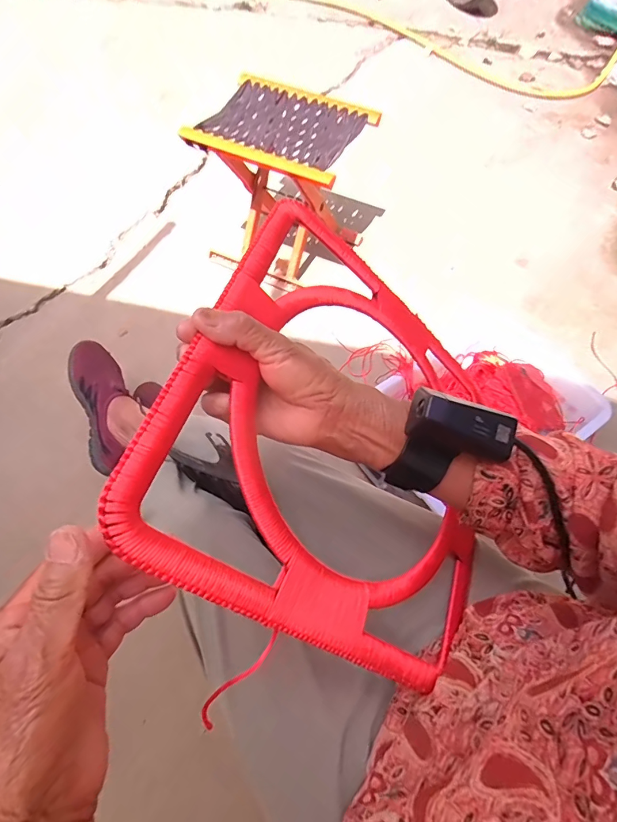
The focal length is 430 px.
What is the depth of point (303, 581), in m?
0.365
